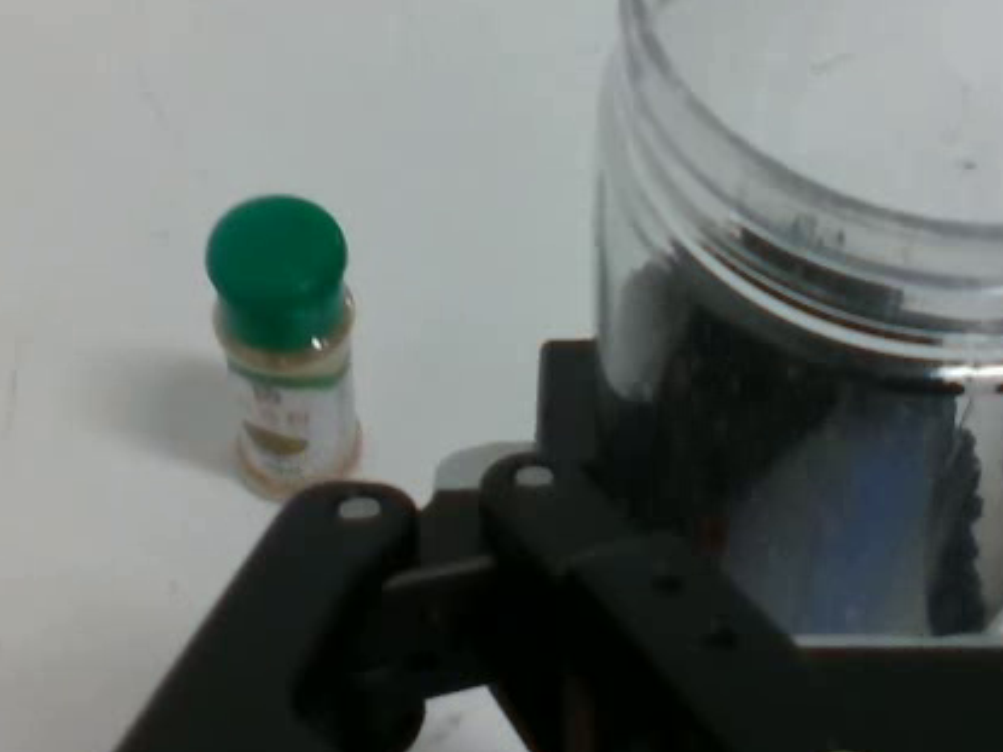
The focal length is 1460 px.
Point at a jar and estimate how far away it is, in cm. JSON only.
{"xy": [276, 257], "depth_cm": 37.9}
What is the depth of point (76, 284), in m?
0.498
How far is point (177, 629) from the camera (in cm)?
42.0
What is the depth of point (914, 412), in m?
0.150
